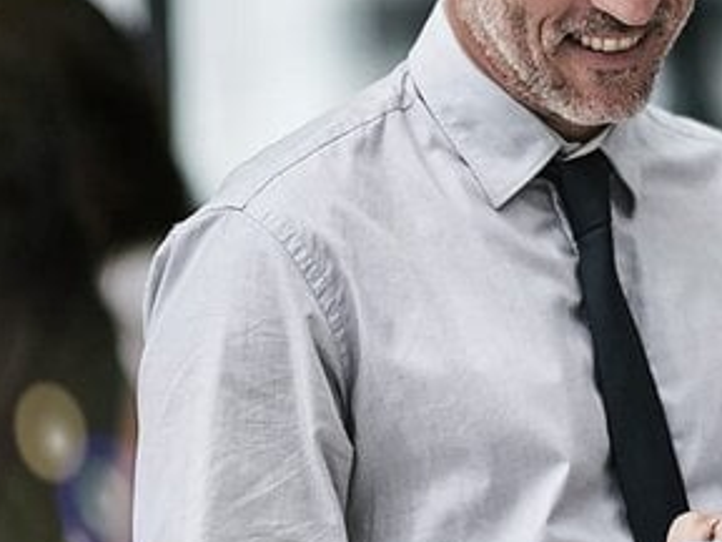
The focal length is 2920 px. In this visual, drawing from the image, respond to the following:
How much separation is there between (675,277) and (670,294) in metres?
0.02

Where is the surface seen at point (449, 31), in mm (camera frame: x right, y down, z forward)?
(62, -166, 2031)

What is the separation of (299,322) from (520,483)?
0.62 ft

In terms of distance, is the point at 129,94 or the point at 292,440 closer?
the point at 292,440

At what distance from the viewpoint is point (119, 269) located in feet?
13.0

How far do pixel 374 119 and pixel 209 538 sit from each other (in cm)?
32

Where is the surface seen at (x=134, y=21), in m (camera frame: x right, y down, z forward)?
(-0.31, -0.34, 4.02)

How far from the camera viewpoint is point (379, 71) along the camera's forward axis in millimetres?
4044

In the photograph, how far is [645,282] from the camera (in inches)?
80.2

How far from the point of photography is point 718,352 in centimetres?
203

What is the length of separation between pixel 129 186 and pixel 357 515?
2.13 meters

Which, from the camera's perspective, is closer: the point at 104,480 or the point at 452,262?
the point at 452,262

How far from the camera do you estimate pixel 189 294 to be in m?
1.92

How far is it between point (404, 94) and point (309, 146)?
10 centimetres

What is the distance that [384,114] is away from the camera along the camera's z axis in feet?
6.63

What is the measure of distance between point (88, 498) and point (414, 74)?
6.75ft

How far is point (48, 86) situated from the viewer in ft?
13.2

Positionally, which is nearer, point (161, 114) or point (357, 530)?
point (357, 530)

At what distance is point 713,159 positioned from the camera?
211 cm

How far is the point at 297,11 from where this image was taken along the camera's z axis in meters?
4.01

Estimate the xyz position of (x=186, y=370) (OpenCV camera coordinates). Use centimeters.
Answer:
(-11, 6, 190)
